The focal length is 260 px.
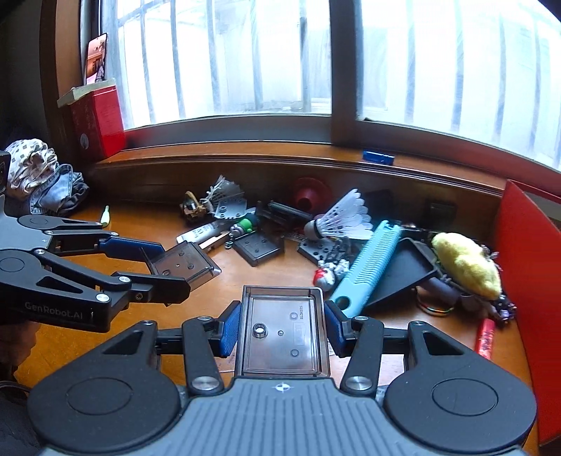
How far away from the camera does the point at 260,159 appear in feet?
1.292

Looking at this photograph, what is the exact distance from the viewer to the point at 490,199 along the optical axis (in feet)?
0.979

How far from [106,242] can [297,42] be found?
0.559 m

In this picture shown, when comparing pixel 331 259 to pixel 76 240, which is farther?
pixel 331 259

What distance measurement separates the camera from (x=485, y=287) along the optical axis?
8.22 inches

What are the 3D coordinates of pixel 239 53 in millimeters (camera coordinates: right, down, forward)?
(-106, -464, 503)

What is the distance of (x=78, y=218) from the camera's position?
0.481 meters

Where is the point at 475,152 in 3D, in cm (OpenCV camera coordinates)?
(34.9, -16.7, 35.5)

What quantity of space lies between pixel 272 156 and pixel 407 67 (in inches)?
14.93

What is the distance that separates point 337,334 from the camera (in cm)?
10.2

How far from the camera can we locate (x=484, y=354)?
18.0 centimetres

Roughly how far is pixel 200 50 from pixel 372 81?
17.24 inches

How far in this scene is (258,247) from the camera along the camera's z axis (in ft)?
1.143

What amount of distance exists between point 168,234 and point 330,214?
0.842ft

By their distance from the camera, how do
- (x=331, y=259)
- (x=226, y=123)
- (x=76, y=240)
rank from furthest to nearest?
(x=226, y=123), (x=331, y=259), (x=76, y=240)

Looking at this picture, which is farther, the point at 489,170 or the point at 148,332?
the point at 489,170

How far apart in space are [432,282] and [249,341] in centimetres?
22.8

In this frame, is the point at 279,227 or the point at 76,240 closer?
the point at 76,240

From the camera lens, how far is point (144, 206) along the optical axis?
49.4 centimetres

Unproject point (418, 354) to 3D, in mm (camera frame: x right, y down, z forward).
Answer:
(41, 33, 66)

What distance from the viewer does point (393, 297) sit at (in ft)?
0.805

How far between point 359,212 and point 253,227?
6.05 inches

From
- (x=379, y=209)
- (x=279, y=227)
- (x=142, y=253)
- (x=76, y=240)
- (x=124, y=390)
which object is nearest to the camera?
(x=124, y=390)
